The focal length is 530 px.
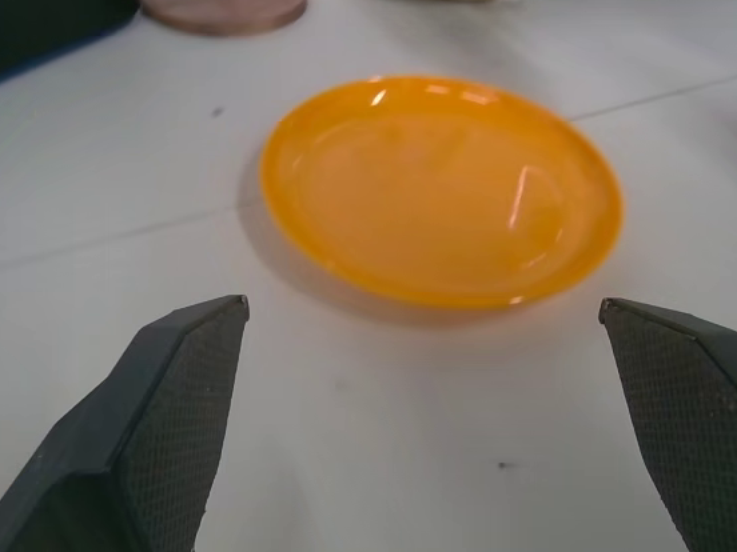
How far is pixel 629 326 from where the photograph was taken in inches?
3.69

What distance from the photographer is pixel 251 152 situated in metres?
0.33

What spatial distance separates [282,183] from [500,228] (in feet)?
0.40

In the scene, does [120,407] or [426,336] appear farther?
[426,336]

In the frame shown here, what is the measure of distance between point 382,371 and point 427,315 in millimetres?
38

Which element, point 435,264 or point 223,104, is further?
point 223,104

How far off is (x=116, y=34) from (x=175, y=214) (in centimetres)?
26.1

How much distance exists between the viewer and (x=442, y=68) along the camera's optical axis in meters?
0.42

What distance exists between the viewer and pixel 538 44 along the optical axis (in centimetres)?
45.7

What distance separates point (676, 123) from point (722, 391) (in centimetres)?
38.0

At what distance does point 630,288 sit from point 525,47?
0.925 ft

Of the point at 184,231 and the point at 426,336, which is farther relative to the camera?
the point at 184,231

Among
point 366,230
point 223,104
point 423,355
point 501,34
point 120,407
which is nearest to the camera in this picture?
point 120,407

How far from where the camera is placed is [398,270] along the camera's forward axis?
0.26m

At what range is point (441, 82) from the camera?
0.36 meters

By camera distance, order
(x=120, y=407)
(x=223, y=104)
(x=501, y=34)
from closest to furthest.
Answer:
1. (x=120, y=407)
2. (x=223, y=104)
3. (x=501, y=34)

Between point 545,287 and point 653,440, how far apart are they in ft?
0.55

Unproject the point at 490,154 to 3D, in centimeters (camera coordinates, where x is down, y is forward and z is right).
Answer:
(-7.8, 33.4, 7.8)

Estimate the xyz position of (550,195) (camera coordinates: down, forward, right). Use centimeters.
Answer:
(-4.7, 30.6, 10.7)

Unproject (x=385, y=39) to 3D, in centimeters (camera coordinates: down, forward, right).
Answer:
(-20.5, 45.1, 1.5)

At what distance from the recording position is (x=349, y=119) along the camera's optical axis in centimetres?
34.8

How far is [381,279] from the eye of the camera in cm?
24.7

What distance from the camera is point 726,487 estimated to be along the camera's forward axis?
67 mm
